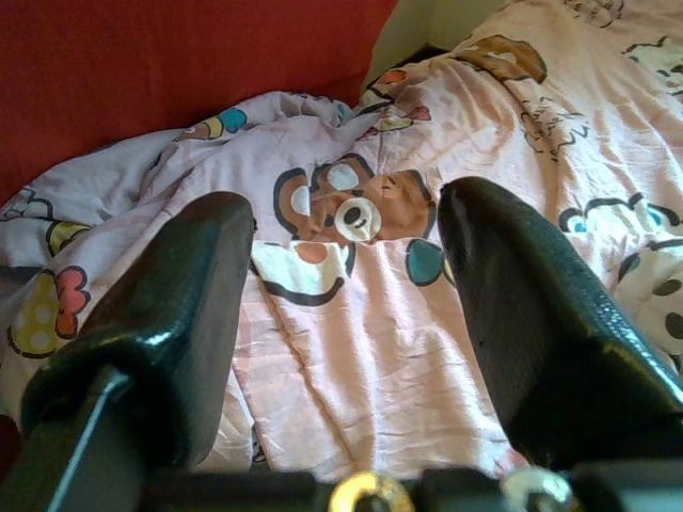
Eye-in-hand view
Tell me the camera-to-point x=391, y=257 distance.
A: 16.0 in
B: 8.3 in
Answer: A
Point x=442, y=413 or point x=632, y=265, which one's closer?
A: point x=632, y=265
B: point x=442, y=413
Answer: B
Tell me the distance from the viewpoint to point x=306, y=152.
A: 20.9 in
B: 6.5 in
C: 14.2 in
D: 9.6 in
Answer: A
